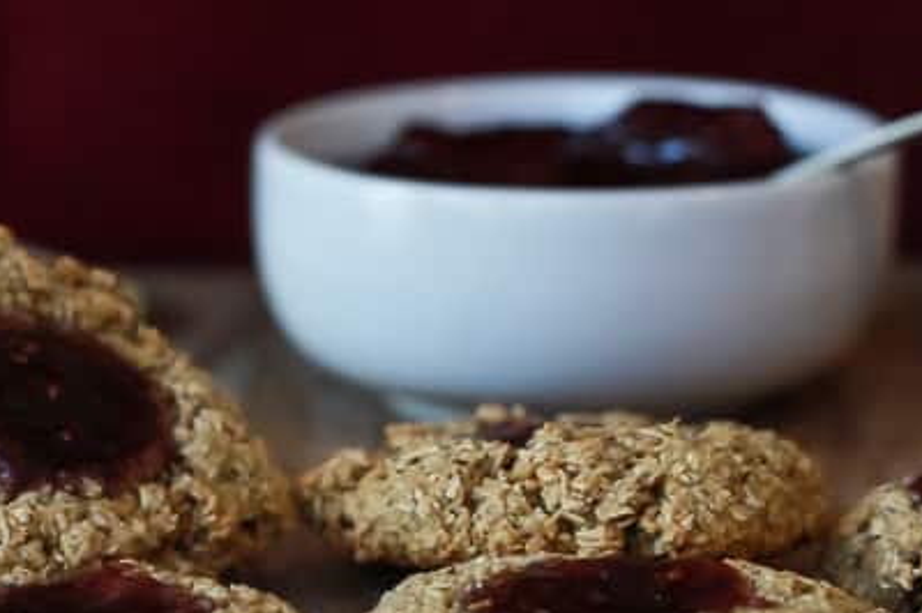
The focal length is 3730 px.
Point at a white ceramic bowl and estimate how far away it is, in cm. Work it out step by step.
Location: (565, 254)
Endpoints: (254, 245), (886, 263)
Apparent size = sqrt((886 - 254)**2 + (263 - 245)**2) = 632 px
Actual size ~ 9.1 cm
Distance = focal length * actual size / apparent size = 3730 * 9.1 / 632 = 53.7 cm
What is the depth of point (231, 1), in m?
0.627
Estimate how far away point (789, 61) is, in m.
0.632
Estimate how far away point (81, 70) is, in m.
0.632
